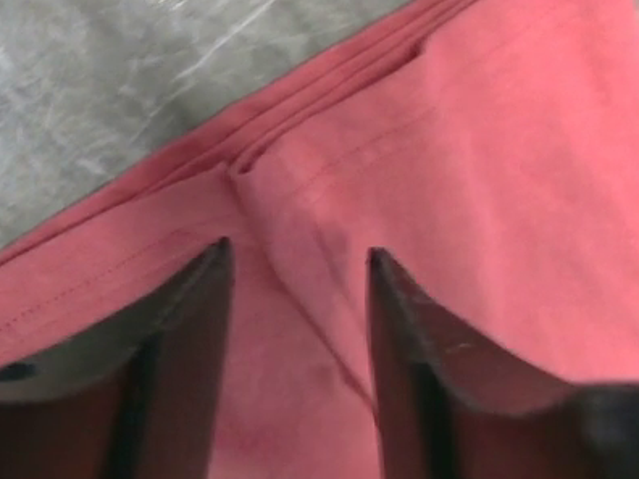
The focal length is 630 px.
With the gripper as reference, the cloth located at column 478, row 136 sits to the right.
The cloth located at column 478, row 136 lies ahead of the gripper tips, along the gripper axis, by 2 in.
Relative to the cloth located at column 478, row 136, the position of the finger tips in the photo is lower.
